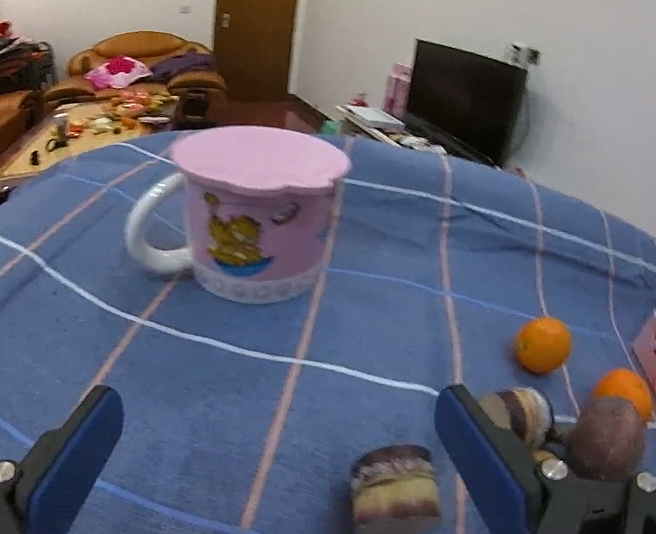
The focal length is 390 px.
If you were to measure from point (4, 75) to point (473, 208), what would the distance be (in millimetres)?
3937

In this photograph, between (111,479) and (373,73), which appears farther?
(373,73)

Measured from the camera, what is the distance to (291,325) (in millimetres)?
214

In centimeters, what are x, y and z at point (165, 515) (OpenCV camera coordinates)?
(-5.8, 9.3, 11.1)

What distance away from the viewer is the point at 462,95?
1.610m

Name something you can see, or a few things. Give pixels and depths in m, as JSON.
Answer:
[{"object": "pink cartoon mug", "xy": [259, 226], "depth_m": 0.193}]

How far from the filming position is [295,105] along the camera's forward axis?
161.93 inches

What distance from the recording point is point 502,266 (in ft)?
0.961

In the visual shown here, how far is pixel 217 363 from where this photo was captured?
7.09 inches

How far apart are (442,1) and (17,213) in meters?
2.357

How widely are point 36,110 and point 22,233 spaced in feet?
10.898

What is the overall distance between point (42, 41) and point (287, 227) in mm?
4337

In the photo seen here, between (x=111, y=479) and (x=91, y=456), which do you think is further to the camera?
(x=111, y=479)

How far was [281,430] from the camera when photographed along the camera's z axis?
0.155 m

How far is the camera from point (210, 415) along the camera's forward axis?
0.508ft

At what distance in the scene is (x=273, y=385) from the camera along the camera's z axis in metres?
0.176

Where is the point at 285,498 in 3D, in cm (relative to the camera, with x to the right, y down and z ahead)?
(-1.4, 8.9, 12.9)

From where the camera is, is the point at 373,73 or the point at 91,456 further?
the point at 373,73
